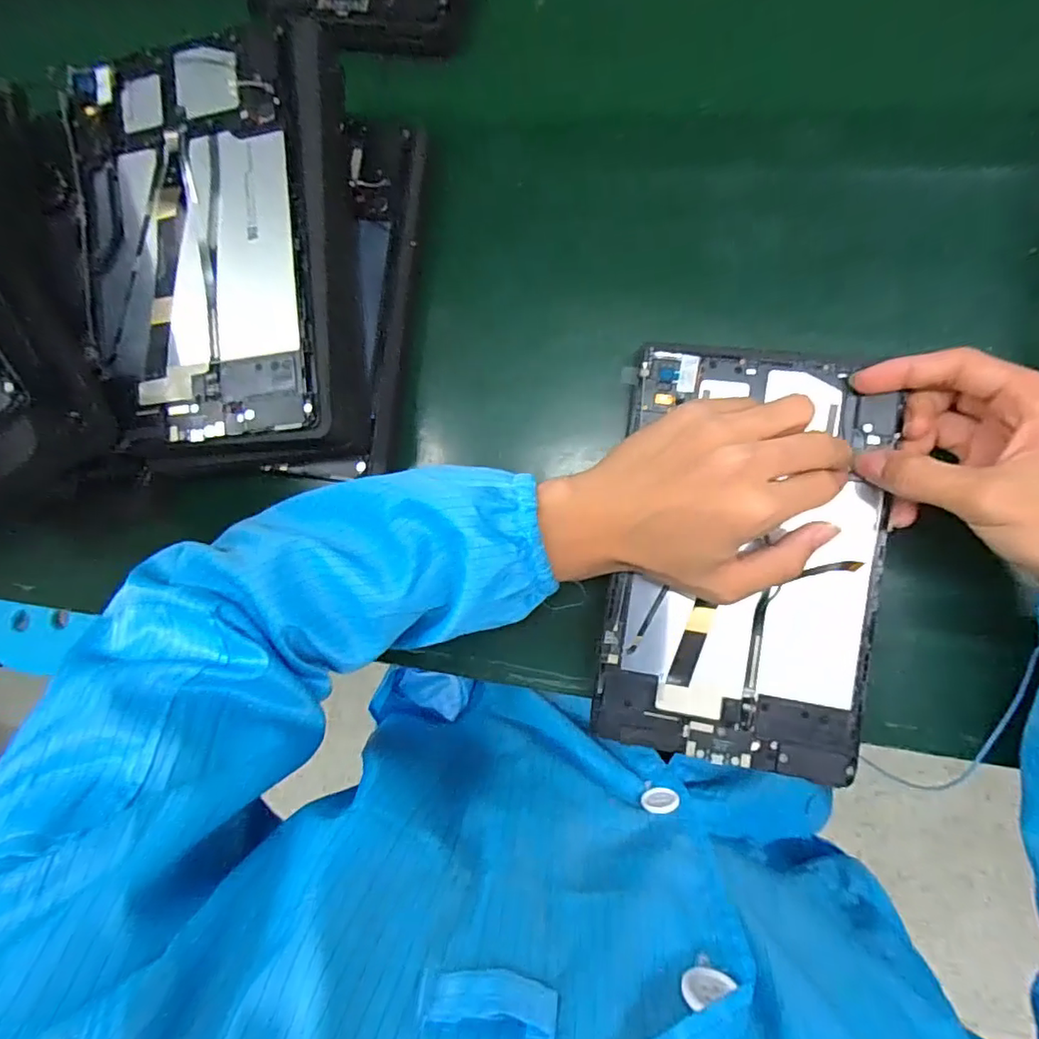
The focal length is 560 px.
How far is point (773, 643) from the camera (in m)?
0.326
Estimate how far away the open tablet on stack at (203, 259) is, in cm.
33.3
